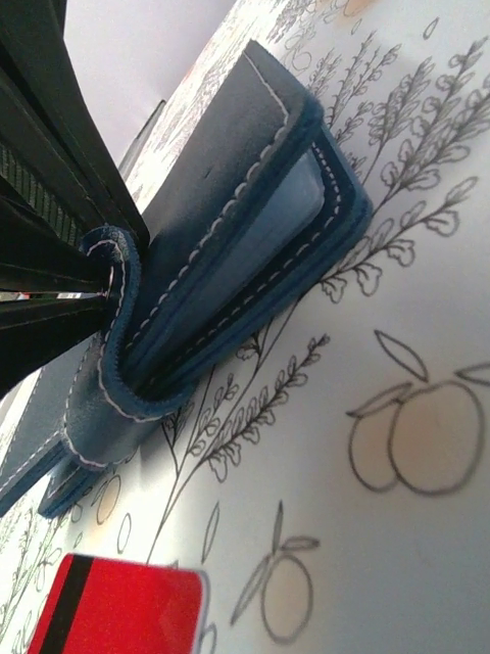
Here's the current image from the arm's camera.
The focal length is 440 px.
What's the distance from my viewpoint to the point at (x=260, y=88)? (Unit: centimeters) roughly 7.3 cm
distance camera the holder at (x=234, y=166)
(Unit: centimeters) roughly 6.8 cm
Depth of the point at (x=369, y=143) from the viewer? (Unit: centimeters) roughly 6.7 cm
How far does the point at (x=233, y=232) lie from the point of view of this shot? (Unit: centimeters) roughly 6.1 cm
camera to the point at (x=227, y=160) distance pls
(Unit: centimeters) roughly 7.2 cm
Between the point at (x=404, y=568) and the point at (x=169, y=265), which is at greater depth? the point at (x=169, y=265)
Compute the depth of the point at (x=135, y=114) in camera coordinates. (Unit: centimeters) roughly 61.9 cm
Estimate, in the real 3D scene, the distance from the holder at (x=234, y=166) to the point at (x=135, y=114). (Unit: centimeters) roughly 64.2 cm
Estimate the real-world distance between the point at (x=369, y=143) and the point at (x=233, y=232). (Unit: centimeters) roughly 2.7 cm
